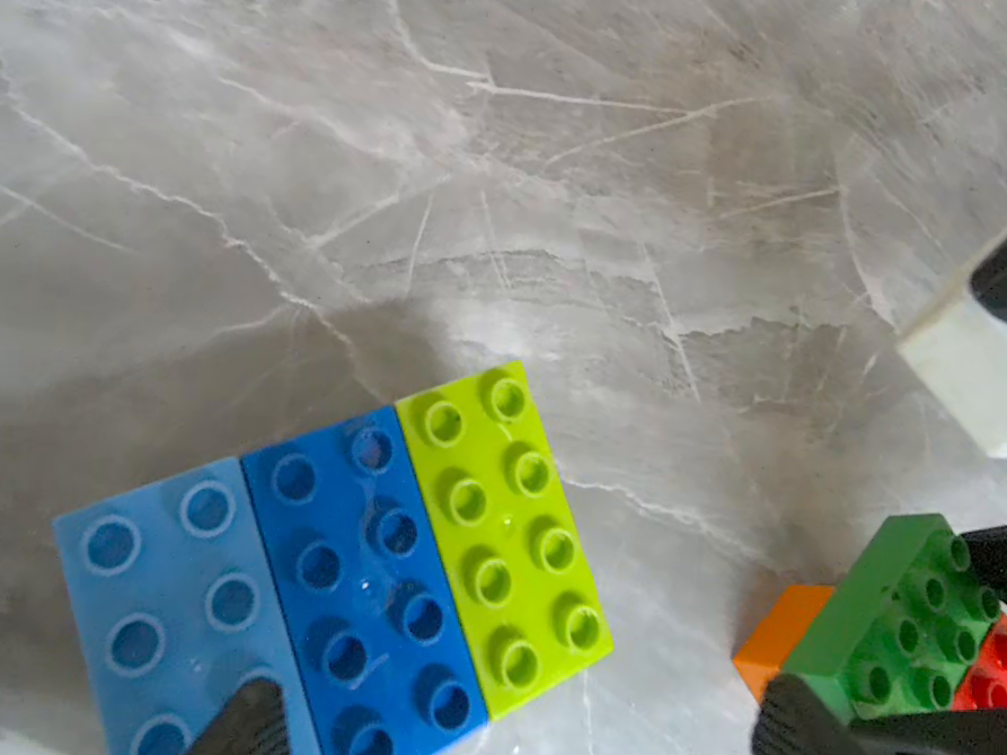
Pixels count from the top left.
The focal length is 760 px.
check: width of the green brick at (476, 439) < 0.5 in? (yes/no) No.
